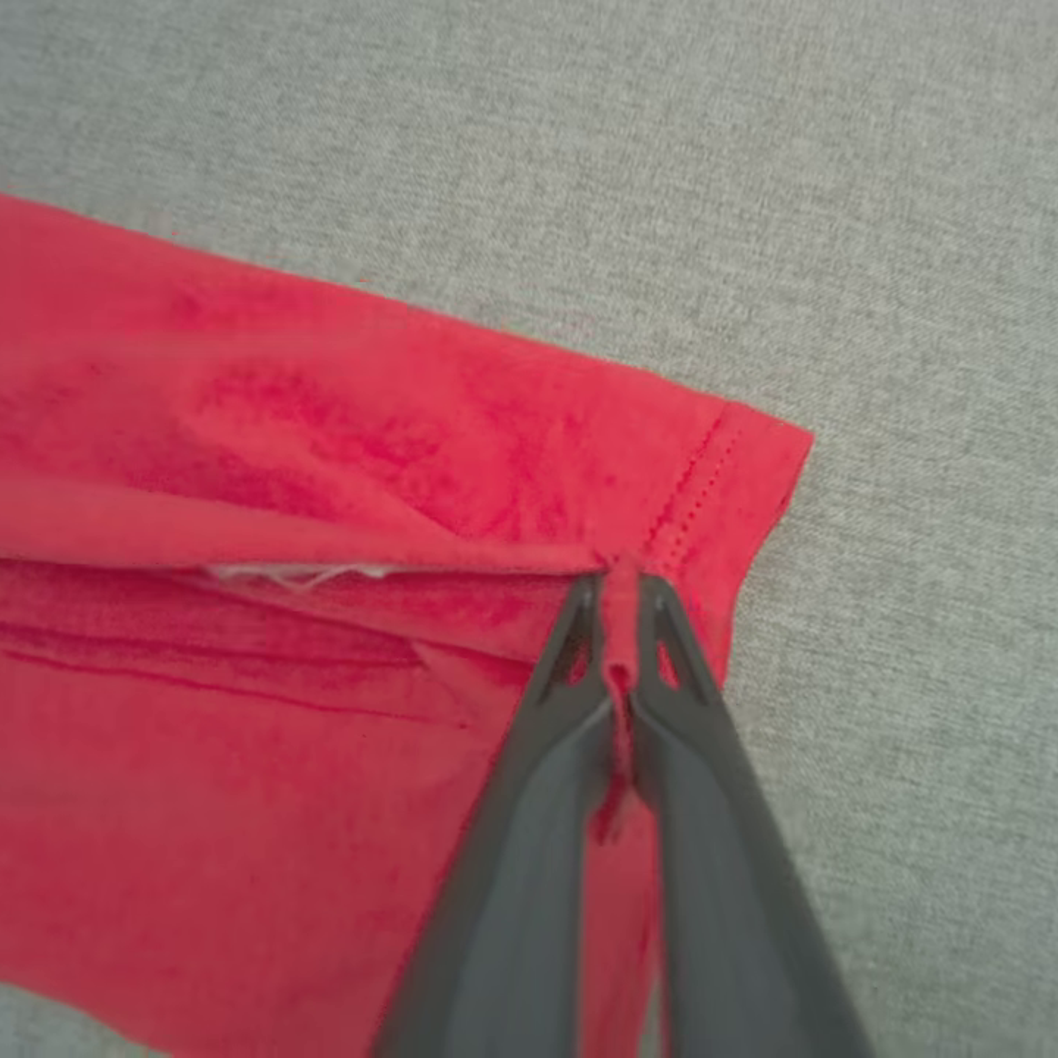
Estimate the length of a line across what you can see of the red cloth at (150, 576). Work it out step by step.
Actual size ≈ 14.1 cm
Opposite edges: (38, 991), (235, 263)
Size in pixels = √((235 - 38)² + (991 - 263)²) = 754 px
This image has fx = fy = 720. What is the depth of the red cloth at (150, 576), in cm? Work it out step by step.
Depth = focal length × actual size / size in pixels = 720 × 14.1 / 754 = 13.5 cm
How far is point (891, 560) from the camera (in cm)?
13.9
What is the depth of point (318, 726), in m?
0.130
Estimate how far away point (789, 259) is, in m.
0.152
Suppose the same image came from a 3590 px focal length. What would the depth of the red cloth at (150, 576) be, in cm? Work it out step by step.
Depth = focal length × actual size / size in pixels = 3590 × 14.1 / 754 = 67.1 cm
